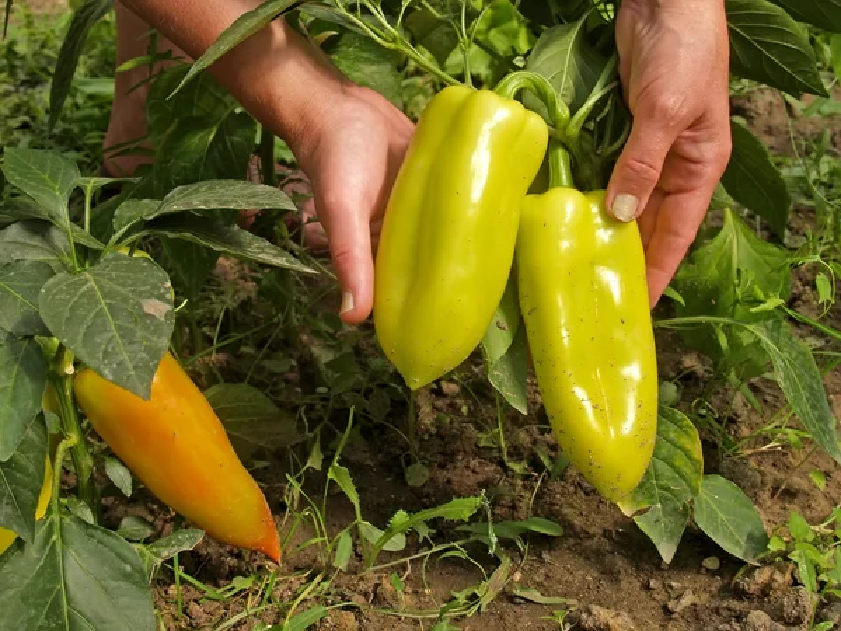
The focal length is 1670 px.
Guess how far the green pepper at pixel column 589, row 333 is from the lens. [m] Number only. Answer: 0.804
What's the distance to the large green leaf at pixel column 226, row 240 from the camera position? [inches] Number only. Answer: 30.5
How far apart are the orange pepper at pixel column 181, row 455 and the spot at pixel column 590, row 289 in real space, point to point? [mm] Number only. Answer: 212
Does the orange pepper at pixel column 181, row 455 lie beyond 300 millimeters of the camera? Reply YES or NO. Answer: YES.
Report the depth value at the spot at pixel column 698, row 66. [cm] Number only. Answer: 80.8
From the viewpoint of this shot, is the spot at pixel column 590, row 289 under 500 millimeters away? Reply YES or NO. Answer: NO.
